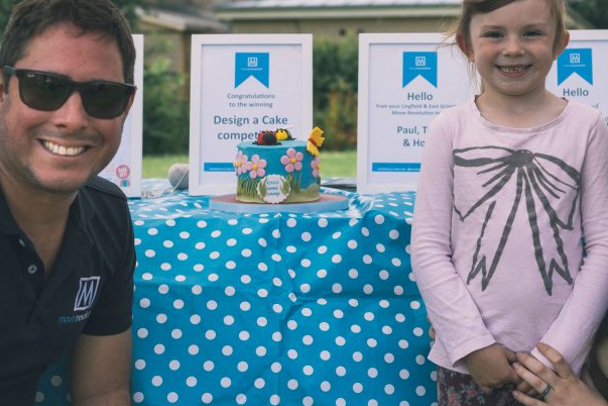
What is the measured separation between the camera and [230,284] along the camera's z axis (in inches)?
91.4

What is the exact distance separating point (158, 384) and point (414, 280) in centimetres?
70

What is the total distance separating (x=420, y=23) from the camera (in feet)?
75.7

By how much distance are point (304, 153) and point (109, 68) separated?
814 mm

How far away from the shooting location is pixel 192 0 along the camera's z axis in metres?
31.2

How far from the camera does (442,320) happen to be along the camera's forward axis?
1.95 metres

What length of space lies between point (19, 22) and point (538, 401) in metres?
1.29

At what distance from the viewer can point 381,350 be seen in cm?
229

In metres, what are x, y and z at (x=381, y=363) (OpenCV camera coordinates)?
(0.20, 0.40, 2.29)

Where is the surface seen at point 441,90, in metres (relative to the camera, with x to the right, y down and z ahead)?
(0.42, -0.34, 2.72)

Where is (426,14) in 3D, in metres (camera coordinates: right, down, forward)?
(3.05, -4.71, 22.34)

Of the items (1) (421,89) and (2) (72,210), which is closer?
(2) (72,210)

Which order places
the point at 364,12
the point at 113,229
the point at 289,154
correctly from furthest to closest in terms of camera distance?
the point at 364,12
the point at 289,154
the point at 113,229

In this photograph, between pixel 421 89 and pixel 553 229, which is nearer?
pixel 553 229

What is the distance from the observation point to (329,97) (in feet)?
56.3

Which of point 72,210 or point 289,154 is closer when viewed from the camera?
point 72,210

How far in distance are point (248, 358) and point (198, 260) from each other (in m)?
0.28

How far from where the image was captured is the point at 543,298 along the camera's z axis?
190 cm

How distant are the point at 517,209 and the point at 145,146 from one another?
43.5 feet

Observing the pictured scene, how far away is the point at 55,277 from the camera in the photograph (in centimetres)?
190

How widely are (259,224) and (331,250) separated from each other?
201mm

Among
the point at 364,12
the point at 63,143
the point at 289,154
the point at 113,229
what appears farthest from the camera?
the point at 364,12

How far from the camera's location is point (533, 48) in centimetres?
193
